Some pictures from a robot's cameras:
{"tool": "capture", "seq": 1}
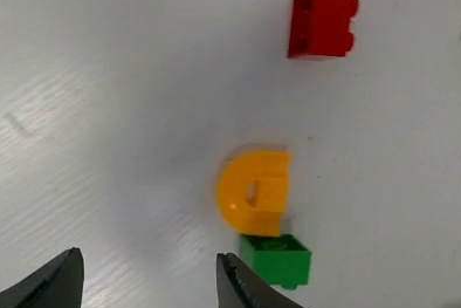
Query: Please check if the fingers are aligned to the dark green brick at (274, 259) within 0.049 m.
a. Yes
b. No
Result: b. No
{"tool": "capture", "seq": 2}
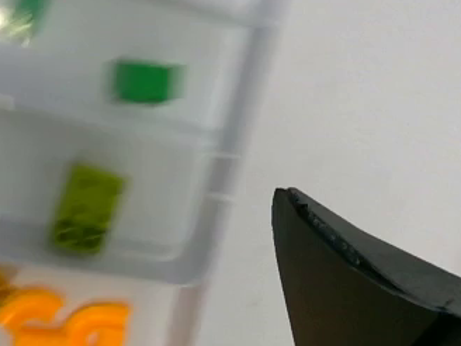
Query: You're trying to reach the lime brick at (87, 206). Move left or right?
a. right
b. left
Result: b. left
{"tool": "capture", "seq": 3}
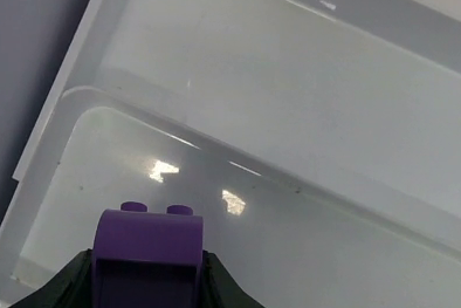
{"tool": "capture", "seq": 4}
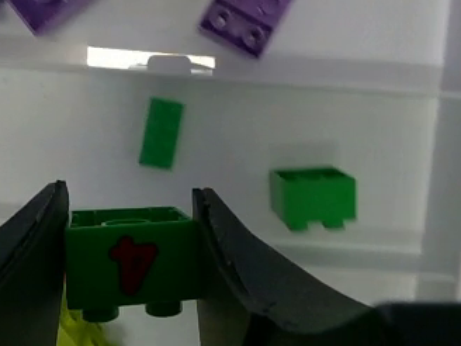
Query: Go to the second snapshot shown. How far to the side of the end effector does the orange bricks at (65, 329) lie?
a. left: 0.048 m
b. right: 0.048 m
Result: a. left: 0.048 m
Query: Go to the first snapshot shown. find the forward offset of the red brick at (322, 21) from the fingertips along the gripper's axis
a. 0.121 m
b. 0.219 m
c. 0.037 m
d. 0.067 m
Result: a. 0.121 m
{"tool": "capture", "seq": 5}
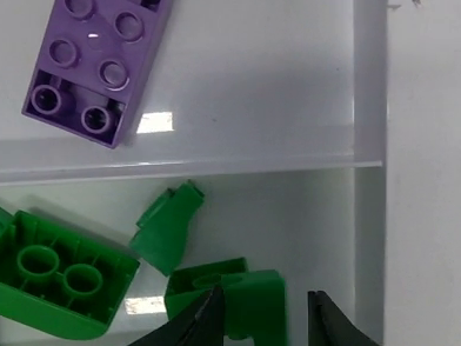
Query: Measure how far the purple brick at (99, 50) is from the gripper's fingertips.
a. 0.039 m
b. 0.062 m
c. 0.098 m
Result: c. 0.098 m
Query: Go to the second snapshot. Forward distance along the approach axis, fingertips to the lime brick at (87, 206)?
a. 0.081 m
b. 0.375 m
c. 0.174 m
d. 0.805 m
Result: a. 0.081 m
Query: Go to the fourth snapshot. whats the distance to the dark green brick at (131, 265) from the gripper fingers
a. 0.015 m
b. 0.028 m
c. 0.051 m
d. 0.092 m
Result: b. 0.028 m
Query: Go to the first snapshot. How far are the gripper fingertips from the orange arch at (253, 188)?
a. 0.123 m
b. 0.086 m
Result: a. 0.123 m
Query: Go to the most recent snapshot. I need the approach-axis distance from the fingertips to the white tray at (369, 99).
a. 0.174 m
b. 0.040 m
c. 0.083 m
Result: c. 0.083 m
